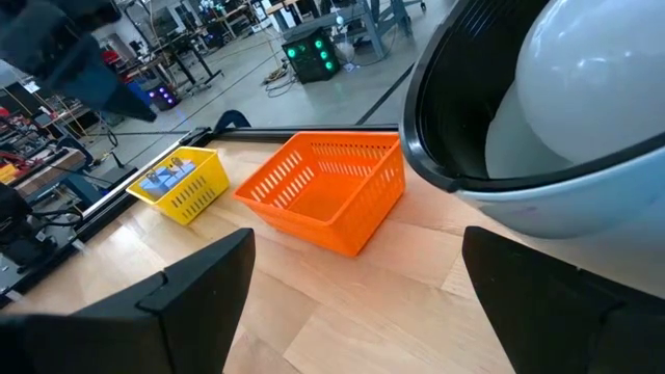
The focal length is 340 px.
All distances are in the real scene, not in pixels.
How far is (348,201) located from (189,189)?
289 mm

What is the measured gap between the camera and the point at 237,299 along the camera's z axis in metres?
0.09

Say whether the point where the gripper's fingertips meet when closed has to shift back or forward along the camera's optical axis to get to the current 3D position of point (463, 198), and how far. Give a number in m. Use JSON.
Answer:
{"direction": "back", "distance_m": 0.028}

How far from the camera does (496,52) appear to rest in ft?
0.42

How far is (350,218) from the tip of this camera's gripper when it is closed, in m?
0.15

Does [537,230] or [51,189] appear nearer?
[537,230]

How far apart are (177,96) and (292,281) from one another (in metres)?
4.86

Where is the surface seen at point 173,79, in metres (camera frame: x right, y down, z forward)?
(-2.090, -1.392, 4.419)

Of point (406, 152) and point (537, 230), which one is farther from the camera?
point (406, 152)

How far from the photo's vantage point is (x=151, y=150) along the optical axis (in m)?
3.84

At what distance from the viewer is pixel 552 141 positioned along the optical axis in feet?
0.33

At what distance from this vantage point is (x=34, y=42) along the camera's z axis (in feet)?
0.85

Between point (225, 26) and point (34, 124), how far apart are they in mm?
2448

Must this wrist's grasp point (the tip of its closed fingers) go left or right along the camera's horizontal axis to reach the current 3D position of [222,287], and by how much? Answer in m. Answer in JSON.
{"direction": "left", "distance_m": 0.037}

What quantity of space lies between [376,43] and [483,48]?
11.142ft

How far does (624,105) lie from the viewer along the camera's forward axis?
82mm

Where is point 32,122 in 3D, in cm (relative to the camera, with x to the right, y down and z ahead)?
(-311.4, -65.4, 347.7)

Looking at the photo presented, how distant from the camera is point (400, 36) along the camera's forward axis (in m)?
3.60

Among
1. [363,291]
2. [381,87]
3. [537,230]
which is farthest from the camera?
[381,87]

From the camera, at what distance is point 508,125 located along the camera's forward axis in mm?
129

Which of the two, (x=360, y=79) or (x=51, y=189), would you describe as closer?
(x=51, y=189)

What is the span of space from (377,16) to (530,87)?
3568 mm

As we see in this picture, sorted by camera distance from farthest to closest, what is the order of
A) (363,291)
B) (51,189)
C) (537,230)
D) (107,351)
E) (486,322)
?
(51,189) > (363,291) > (486,322) > (537,230) > (107,351)

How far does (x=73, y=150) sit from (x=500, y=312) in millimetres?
1986

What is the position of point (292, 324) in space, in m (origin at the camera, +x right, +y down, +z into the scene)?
(-0.030, 0.107, 0.258)

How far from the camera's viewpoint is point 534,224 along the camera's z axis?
7.6 cm

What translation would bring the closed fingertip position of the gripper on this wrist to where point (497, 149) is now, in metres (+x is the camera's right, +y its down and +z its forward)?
(0.053, -0.032, 0.019)
